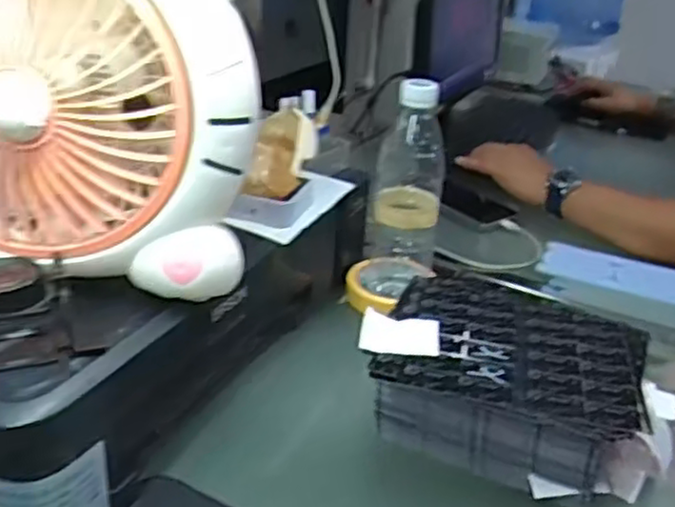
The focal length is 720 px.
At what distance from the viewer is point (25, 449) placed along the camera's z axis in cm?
40.7

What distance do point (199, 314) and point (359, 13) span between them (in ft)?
4.60

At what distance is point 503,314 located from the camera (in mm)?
579

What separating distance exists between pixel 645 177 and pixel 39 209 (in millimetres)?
1147

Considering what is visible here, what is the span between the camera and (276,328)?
64.9 centimetres

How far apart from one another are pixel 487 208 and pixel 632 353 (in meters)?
0.48

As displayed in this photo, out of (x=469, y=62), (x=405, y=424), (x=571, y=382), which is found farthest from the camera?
(x=469, y=62)

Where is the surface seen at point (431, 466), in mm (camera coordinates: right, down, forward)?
(74, 166, 563)

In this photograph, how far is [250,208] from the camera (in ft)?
1.95

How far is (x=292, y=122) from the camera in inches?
25.22

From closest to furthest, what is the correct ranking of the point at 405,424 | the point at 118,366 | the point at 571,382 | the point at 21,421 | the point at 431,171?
the point at 21,421
the point at 118,366
the point at 571,382
the point at 405,424
the point at 431,171

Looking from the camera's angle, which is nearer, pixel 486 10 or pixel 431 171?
pixel 431 171

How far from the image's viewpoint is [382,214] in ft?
2.28

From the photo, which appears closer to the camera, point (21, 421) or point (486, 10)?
point (21, 421)

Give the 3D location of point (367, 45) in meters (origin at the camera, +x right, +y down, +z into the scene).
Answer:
(0.075, -0.510, 1.777)

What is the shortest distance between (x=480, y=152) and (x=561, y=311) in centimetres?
44.3

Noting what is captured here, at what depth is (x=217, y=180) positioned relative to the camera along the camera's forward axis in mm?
452

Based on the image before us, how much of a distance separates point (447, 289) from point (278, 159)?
18.7 centimetres

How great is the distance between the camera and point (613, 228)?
116.7 cm

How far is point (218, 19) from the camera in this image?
1.379 ft

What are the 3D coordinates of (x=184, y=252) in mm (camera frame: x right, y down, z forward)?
(-98, -1, 465)

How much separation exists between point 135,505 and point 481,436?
0.810ft

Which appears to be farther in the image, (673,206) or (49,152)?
(673,206)
